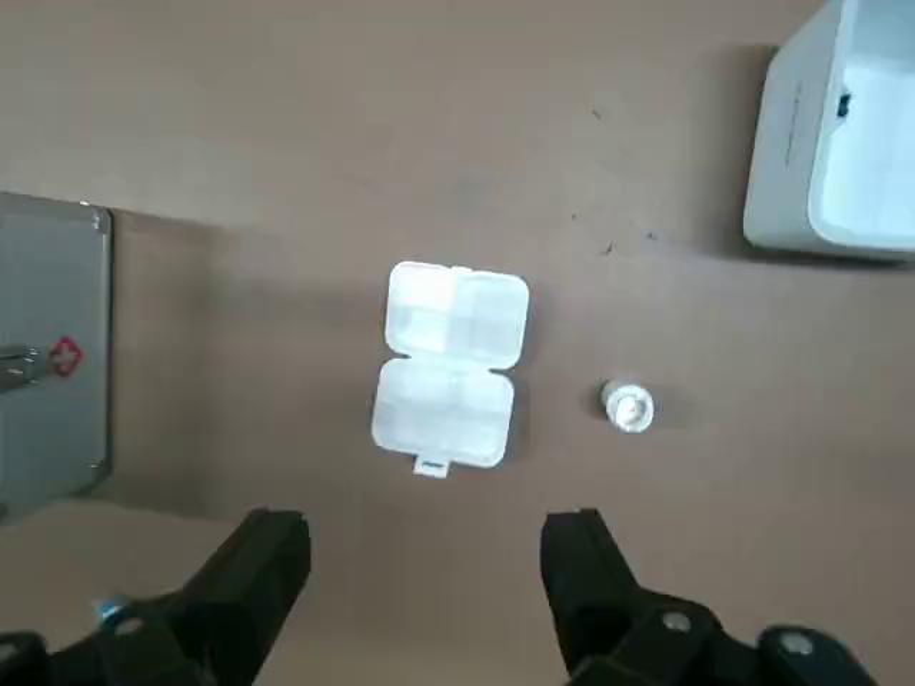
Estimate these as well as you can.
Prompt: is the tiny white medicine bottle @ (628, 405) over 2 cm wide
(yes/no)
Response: yes

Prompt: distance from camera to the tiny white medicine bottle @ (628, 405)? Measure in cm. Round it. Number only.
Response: 40

